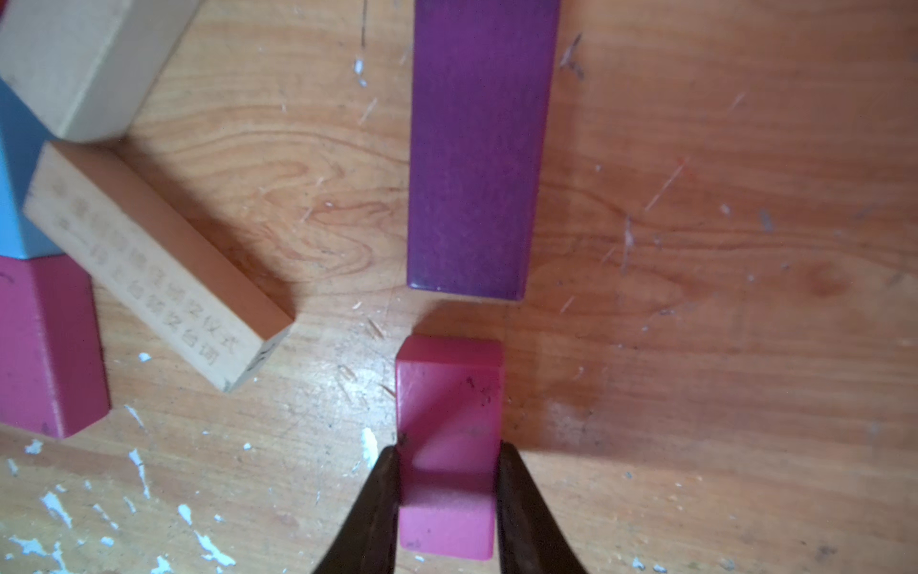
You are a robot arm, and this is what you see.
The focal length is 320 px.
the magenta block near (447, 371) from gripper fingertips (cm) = 3.2
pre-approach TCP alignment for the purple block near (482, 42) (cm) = right: 0.6, up: 9.9
